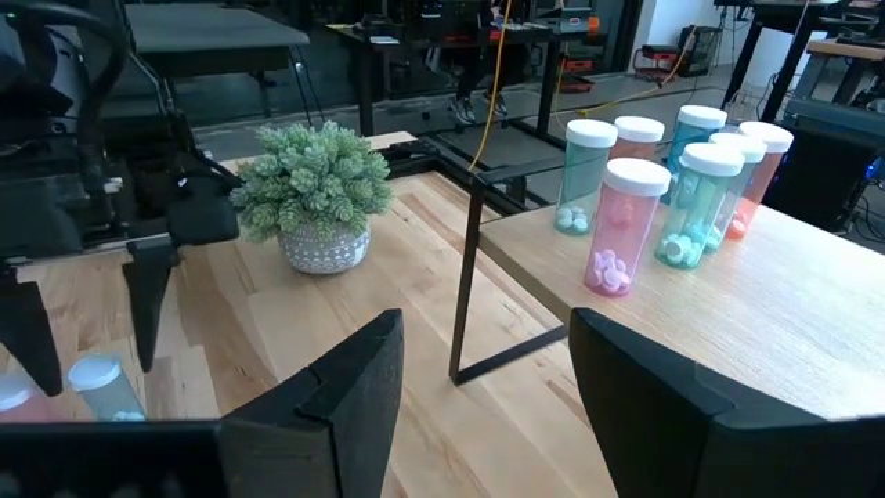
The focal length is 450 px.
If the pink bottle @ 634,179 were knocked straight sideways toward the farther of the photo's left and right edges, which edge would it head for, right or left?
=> left
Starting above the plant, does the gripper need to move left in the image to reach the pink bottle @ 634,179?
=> no
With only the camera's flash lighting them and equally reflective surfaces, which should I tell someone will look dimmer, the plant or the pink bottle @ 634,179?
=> the plant
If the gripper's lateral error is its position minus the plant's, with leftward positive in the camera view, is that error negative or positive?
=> negative
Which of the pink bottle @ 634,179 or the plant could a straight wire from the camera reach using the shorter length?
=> the pink bottle
